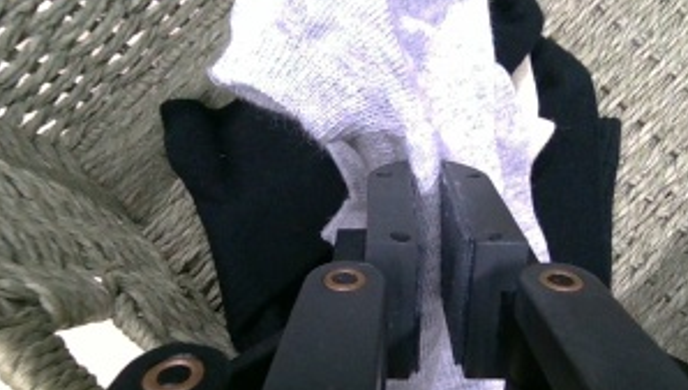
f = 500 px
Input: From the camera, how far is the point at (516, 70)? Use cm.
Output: I'd estimate 17.8 centimetres.
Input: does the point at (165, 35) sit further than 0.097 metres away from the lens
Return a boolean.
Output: True
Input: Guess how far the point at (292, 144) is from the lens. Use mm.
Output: 202 millimetres, roughly.
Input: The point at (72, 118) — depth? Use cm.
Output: Roughly 20.9 centimetres.
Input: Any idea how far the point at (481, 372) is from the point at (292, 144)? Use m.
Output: approx 0.135 metres
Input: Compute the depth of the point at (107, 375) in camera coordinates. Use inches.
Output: I'd say 8.6 inches.
